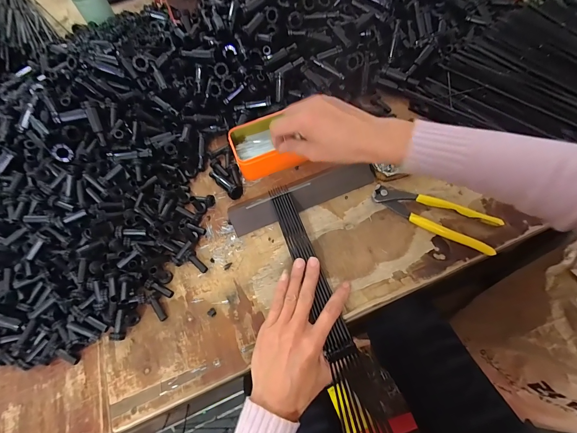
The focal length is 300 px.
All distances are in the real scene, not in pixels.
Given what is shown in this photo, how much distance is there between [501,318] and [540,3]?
1.946 ft

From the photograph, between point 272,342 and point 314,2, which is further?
point 314,2

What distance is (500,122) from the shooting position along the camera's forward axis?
0.439m

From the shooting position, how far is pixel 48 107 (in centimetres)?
45.3

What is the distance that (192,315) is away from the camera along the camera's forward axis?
0.389 m

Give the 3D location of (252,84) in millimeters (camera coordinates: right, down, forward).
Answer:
(-58, -217, 492)

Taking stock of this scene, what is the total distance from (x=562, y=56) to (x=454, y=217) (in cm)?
29.0

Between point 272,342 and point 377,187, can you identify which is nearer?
point 272,342

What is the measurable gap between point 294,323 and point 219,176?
0.836ft

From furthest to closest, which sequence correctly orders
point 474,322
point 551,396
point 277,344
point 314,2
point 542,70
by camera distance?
1. point 474,322
2. point 551,396
3. point 314,2
4. point 542,70
5. point 277,344

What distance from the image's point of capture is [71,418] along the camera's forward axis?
346mm

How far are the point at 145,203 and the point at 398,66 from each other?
478 millimetres

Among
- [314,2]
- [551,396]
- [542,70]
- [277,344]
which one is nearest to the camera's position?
[277,344]

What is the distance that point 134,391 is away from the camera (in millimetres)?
355

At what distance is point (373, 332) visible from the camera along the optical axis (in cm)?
48.9

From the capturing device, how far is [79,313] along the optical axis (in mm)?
377

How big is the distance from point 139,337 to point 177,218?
0.542 ft

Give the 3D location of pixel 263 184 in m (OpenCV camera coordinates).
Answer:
(-0.040, -0.050, 0.473)

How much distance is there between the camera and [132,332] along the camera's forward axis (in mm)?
387

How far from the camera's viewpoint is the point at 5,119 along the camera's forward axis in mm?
462

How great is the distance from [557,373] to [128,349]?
68.7 centimetres

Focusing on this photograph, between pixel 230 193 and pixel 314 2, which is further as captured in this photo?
pixel 314 2

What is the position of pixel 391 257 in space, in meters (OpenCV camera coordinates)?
(0.137, 0.055, 0.398)
